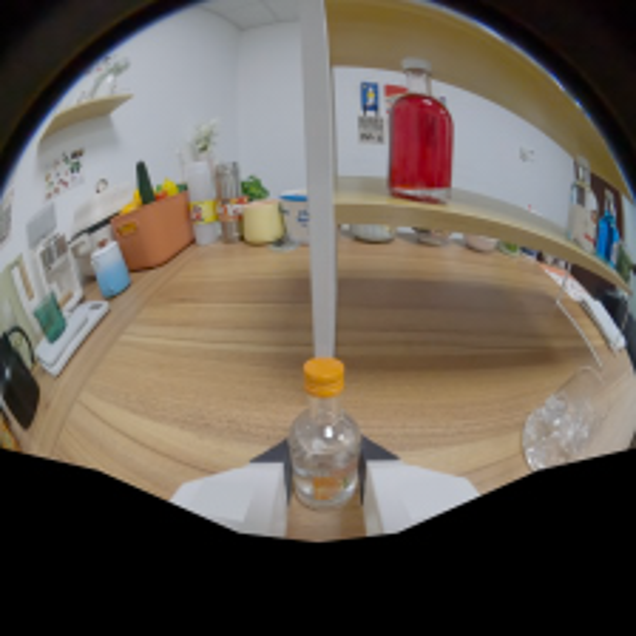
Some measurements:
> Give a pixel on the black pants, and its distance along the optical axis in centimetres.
black pants not found
> Find the white post. Give the pixel, then the depth in centimetres.
column 319, row 185, 9.9 centimeters
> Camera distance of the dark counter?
can't see any dark counter
> Give the pixel coordinates of a yellow cup.
column 262, row 222
> Point to a wooden shelf.
column 469, row 217
> Is the orange pot less than 30 centimeters from the camera?
no
